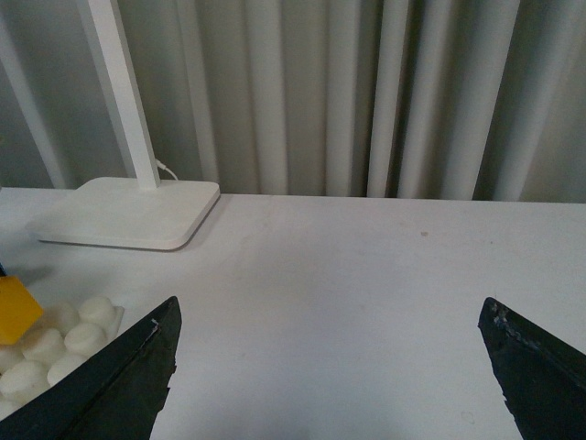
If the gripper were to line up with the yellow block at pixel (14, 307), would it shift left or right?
left
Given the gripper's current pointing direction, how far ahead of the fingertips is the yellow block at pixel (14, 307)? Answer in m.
0.106 m
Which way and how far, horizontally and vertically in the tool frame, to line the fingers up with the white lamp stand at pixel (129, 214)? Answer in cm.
21.7 cm left / 15.0 cm down
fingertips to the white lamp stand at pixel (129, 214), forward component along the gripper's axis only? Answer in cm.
32.9 cm
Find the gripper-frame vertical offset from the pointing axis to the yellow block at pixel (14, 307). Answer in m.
0.101 m down
